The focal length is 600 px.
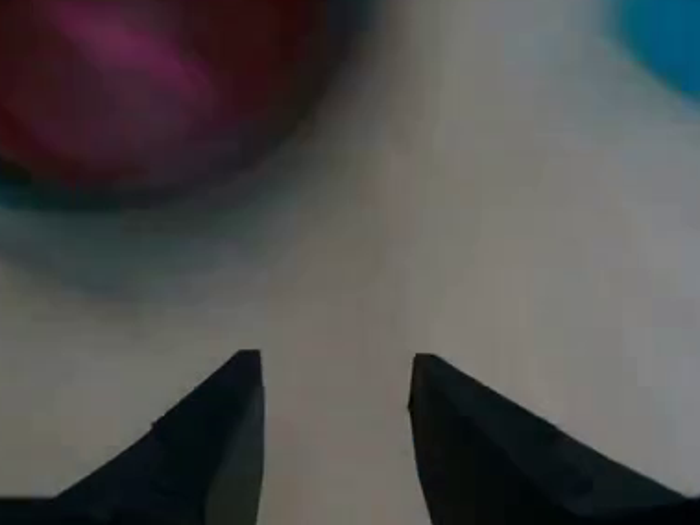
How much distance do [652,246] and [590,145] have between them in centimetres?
6.0

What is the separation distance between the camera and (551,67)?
335mm

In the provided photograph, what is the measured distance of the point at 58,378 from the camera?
0.23 meters

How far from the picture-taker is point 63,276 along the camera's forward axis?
0.24m

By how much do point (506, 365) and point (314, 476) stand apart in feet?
0.33

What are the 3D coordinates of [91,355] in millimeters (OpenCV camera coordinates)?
(-105, 38, 231)

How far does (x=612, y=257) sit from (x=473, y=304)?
80 millimetres

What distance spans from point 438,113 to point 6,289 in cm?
21.7

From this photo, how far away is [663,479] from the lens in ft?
0.95

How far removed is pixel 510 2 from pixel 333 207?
16.0cm

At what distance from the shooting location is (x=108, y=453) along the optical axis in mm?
224

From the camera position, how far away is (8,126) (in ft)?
0.78

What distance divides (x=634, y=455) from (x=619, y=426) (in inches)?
0.56

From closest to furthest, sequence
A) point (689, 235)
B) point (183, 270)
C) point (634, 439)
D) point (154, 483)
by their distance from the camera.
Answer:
1. point (154, 483)
2. point (183, 270)
3. point (634, 439)
4. point (689, 235)

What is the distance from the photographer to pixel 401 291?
27.7cm

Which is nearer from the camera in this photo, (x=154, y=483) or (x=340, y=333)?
(x=154, y=483)

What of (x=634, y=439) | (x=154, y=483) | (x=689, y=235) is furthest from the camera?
(x=689, y=235)

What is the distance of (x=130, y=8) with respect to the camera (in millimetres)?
266

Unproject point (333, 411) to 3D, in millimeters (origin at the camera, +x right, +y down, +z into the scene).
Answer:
(-8, 63, 254)

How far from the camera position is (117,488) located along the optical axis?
57 mm

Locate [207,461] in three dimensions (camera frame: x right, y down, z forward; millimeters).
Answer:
(-16, 22, 64)

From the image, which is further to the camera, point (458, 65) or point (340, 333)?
point (458, 65)

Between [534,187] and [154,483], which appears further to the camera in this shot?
[534,187]
